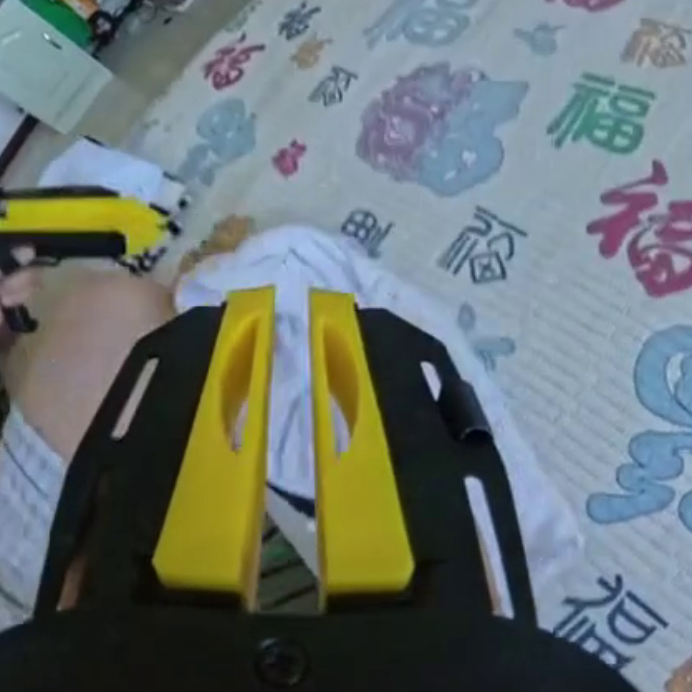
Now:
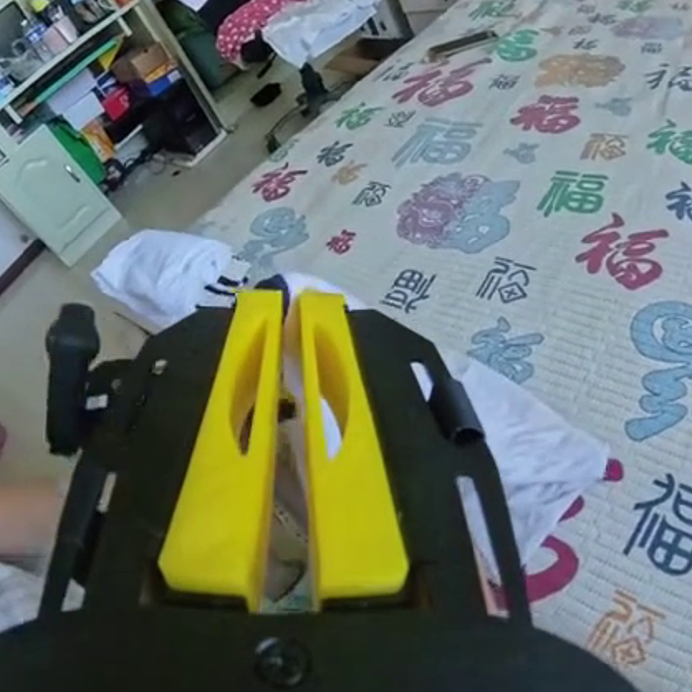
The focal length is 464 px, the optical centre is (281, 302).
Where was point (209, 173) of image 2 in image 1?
[200, 16]
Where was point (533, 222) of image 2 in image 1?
[538, 155]
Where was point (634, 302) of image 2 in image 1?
[653, 317]
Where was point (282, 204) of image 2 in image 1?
[233, 94]
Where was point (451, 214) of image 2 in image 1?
[427, 128]
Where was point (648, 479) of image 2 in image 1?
[593, 574]
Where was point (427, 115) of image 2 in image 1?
out of view
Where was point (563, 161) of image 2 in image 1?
[596, 59]
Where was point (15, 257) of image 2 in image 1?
[11, 133]
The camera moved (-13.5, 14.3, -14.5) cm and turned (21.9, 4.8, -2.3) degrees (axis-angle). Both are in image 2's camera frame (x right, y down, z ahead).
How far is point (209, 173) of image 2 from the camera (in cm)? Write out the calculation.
Same point in image 1: (200, 16)
Lens distortion: too large to triangulate
Estimated depth ≈ 236.3 cm
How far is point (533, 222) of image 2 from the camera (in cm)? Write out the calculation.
Same point in image 1: (538, 155)
Lens distortion: too large to triangulate
Estimated depth ≈ 59.4 cm
